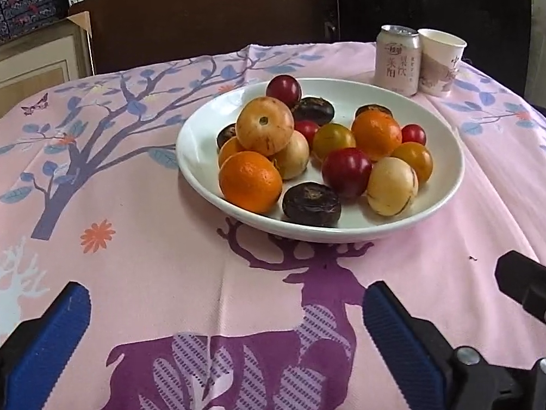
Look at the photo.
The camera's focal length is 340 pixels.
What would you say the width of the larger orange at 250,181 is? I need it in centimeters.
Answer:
Roughly 4.4 cm.
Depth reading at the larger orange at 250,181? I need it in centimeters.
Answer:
Roughly 21.8 cm.
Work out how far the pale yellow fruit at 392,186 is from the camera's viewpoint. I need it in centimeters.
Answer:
Roughly 20.5 cm.
